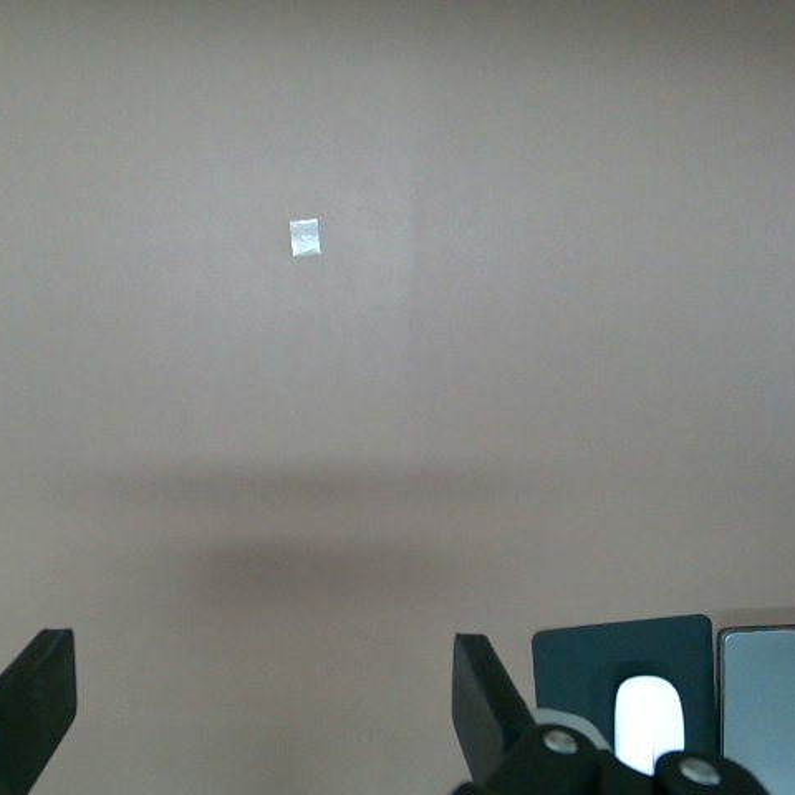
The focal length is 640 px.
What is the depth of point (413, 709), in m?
0.589
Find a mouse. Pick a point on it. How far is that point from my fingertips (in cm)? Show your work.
Where the fingertips would meet: at (266, 647), depth ≈ 16.4 cm
Mouse: at (650, 721), depth ≈ 56.7 cm
Ahead = object depth − fingertip depth = 56.7 − 16.4 = 40.3 cm
Right of the fingertips ≈ 31.7 cm
Down from the fingertips ≈ 22.0 cm
Distance = √(ahead² + right² + down²) = √(40.3² + 31.7² + 22.0²) = 55.8 cm
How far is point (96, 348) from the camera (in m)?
0.562
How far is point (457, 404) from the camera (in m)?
0.559
